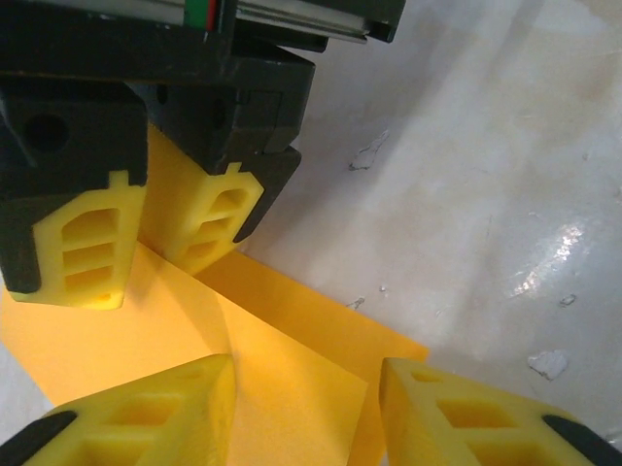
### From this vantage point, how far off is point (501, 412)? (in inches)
Around 2.6 in.

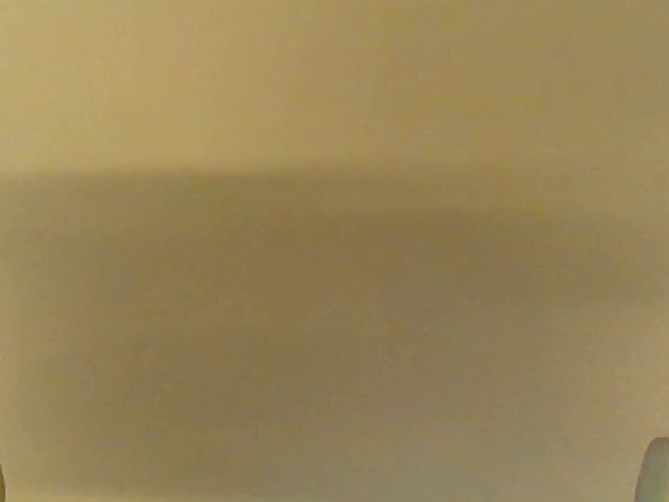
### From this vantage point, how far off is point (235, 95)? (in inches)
Around 4.3 in.

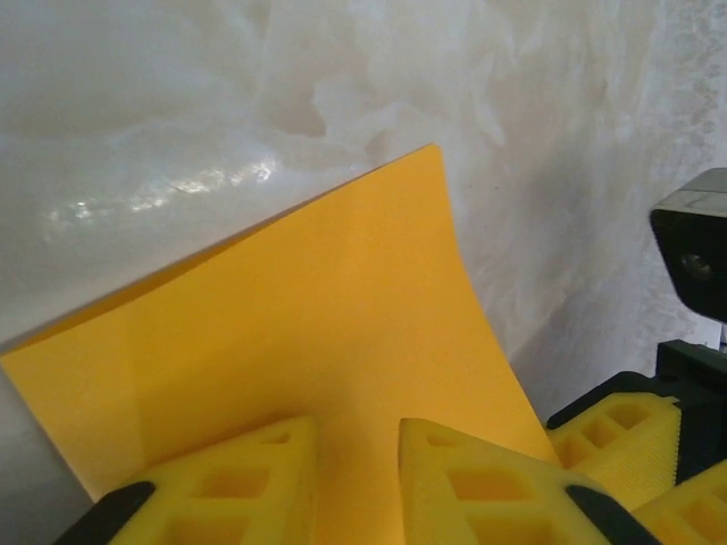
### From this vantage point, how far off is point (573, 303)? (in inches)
Around 7.5 in.

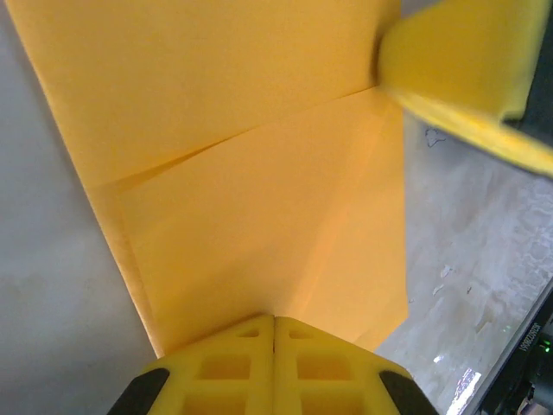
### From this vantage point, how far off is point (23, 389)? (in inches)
Around 2.3 in.

